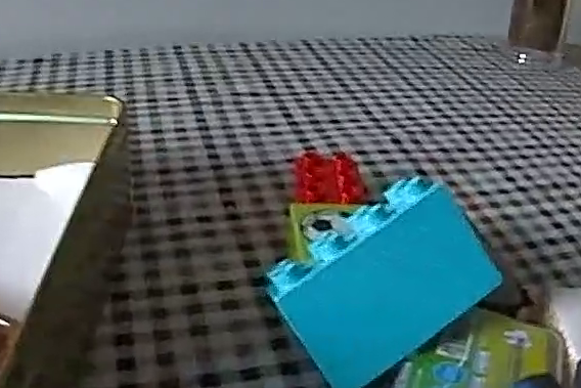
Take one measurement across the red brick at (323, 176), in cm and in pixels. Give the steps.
True size ≈ 3.2 cm
Edges: (292, 176), (361, 178)
Size in pixels = √((361 − 292)² + (178 − 176)²) = 69 px
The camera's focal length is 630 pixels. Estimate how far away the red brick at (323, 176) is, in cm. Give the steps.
Distance from the camera = focal length × true size / size in pixels = 630 × 3.2 / 69 = 29.2 cm
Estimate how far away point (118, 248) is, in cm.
25.4
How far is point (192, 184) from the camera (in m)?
0.312
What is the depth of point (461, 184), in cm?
32.9
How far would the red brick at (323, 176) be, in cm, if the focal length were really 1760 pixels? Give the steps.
Distance from the camera = focal length × true size / size in pixels = 1760 × 3.2 / 69 = 81.6 cm
